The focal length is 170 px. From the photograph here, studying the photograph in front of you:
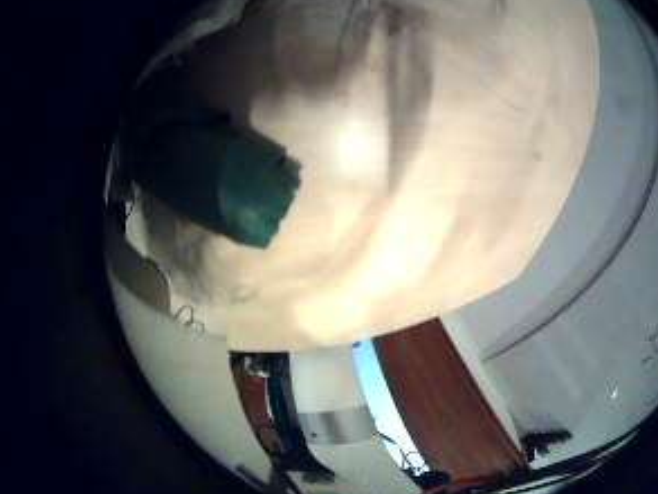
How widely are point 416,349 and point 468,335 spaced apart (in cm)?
41.4

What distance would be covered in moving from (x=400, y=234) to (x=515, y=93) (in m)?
0.101

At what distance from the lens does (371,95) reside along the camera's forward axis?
0.141ft

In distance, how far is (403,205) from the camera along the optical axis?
7.2 centimetres

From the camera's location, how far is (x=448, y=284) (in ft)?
0.415

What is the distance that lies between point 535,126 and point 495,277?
7.16 inches

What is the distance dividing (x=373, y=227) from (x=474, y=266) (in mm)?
115

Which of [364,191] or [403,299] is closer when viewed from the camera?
[364,191]

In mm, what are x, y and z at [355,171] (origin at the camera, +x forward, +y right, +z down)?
(63, 9, -29)

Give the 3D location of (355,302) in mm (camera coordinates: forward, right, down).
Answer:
(127, 18, 41)

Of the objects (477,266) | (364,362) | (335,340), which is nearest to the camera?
(477,266)

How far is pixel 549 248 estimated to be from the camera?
0.269 metres

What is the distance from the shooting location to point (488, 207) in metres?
0.071

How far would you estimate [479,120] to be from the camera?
0.039m

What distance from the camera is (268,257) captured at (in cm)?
9.3

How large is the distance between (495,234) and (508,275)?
5.52 inches

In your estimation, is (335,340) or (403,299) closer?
(403,299)

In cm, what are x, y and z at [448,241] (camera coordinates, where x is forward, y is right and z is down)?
(9.0, 7.4, -0.2)

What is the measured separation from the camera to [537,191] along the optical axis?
0.057 metres

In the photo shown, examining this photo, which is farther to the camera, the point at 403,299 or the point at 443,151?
the point at 403,299

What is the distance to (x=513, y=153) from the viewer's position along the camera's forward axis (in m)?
0.045

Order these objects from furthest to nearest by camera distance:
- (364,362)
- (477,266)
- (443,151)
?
(364,362) > (477,266) > (443,151)

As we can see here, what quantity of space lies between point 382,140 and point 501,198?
0.092 meters
